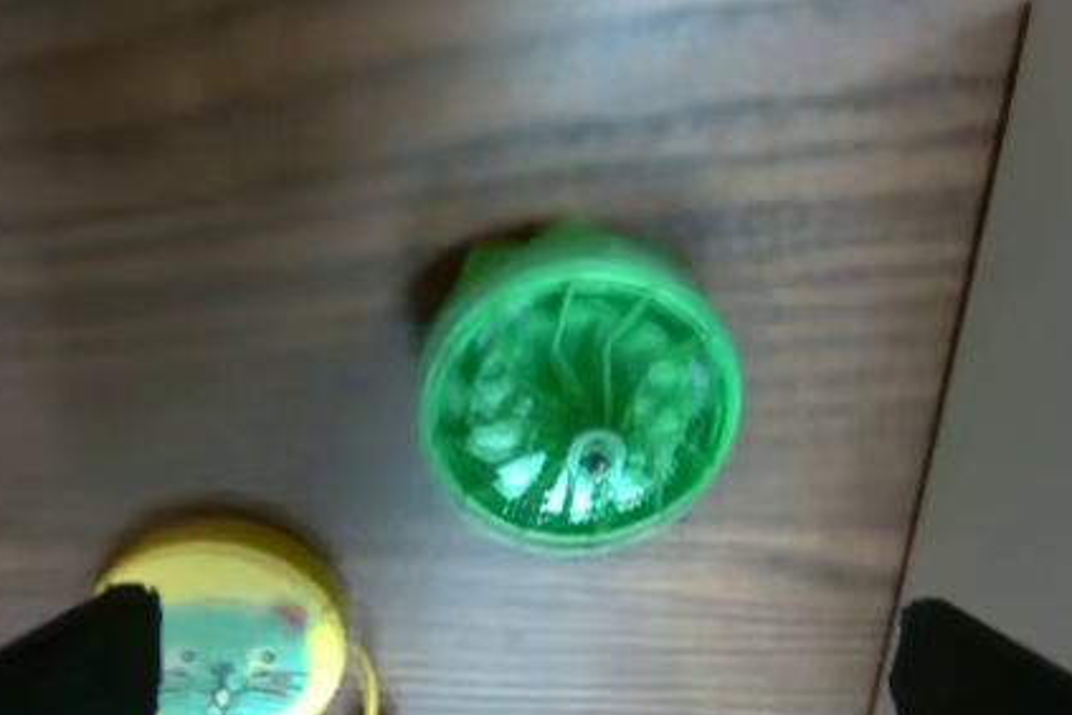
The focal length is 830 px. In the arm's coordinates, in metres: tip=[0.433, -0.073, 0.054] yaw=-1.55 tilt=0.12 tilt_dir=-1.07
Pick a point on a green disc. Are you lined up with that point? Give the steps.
Green disc: at (584, 379)
Spot straight below the gripper: (503, 452)
Gap right in the image ~ 0.013 m
Gap up in the image ~ 0.013 m
Image right, in the arm's axes = (cos(yaw), sin(yaw)) = (cos(-1.55), sin(-1.55)) = (0.021, -1.000)
Image up, in the arm's axes = (-sin(yaw), cos(yaw)) = (1.000, 0.021)
Move = gap right * image right + gap up * image up = 0.013 * (0.021, -1.000) + 0.013 * (1.000, 0.021) = (0.013, -0.013) m
New position = tip + move = (0.433, -0.073) + (0.013, -0.013) = (0.446, -0.086) m
Length of the move = sqrt(0.013**2 + (-0.013)**2) = 0.018 m
Lined up (within 0.02 m)? 0.018 < 0.02, so yes
